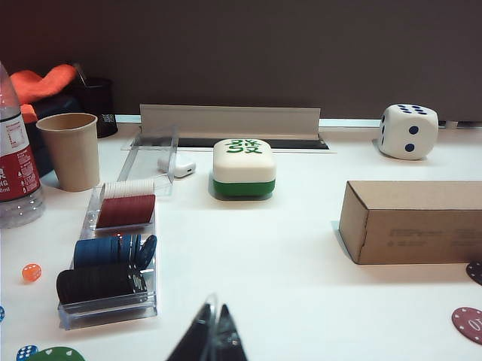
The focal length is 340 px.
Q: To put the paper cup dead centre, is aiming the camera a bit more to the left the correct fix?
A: Yes.
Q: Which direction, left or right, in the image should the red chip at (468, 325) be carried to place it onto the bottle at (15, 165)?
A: Left.
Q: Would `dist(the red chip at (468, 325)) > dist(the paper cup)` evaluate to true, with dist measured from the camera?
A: No.
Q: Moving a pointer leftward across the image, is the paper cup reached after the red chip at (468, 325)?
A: Yes.
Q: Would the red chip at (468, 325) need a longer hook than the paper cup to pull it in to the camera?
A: No.
